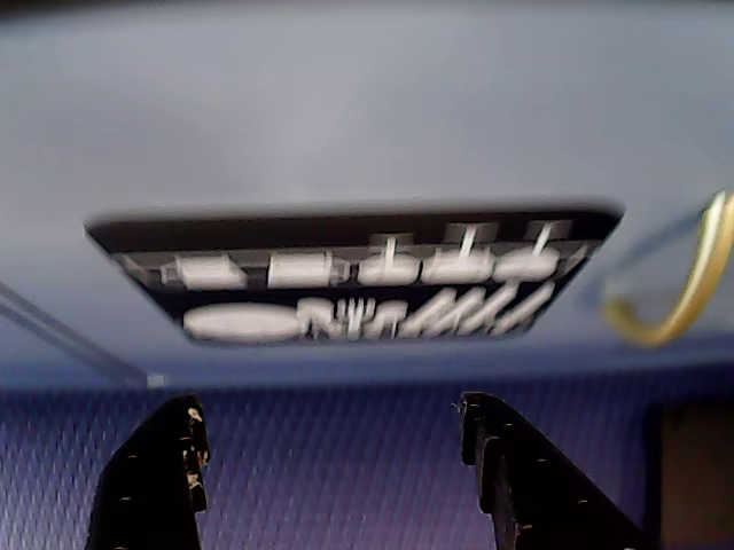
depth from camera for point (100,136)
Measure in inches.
About 8.2 inches.

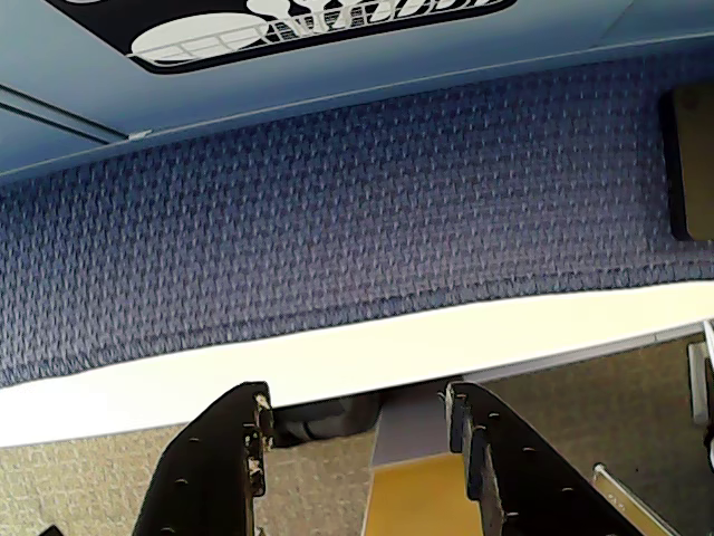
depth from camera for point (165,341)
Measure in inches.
About 13.5 inches.

